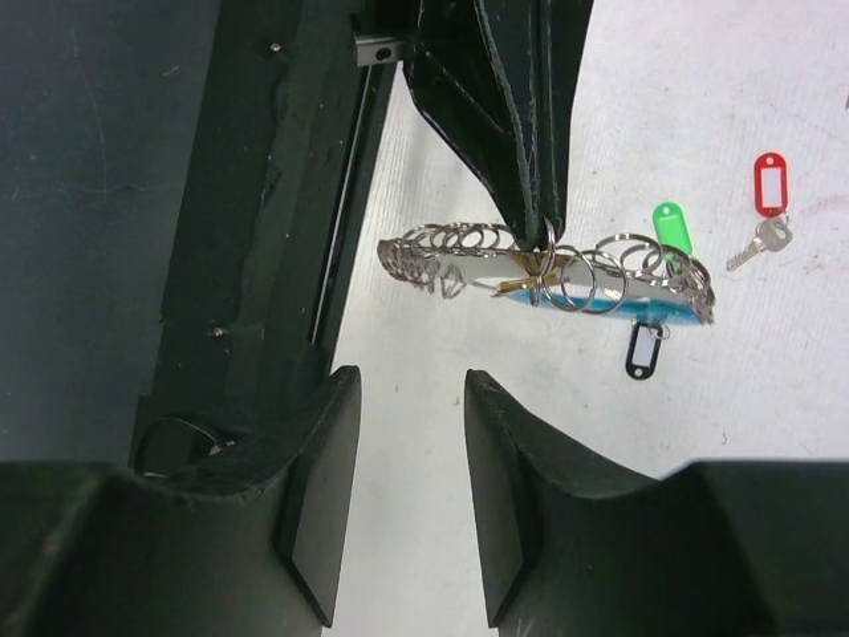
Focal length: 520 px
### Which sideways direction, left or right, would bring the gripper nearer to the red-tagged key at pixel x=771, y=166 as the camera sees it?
right

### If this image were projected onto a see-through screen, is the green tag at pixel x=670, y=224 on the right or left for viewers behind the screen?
left

